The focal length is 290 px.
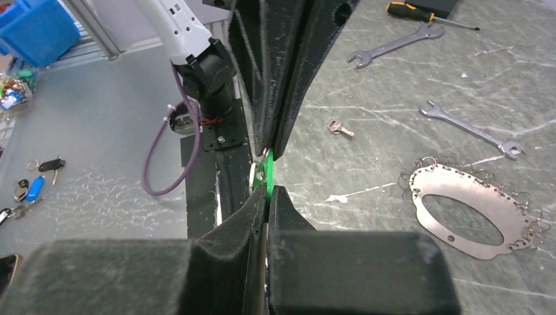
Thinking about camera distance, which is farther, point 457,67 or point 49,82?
point 49,82

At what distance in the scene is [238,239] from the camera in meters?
0.078

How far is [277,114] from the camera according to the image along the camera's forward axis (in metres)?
0.146

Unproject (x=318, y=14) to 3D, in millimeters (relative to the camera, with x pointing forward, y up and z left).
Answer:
(124, 62, -15)

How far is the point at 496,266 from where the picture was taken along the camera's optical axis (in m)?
0.375

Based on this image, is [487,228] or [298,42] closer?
[298,42]

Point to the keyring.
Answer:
(471,204)

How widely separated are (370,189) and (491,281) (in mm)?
193

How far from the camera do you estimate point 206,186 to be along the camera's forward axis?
48.3 centimetres

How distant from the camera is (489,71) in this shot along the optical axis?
21.49 inches

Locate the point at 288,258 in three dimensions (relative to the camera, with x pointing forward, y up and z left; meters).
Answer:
(0.032, -0.012, -0.001)

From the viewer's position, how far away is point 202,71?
43.4cm

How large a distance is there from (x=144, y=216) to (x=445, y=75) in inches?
24.05

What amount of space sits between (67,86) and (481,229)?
34.60 inches

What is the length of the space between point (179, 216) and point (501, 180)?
50.9cm

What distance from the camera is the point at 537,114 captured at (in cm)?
48.6

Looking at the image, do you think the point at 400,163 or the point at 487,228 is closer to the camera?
the point at 487,228

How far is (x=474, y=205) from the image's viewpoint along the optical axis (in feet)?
1.371
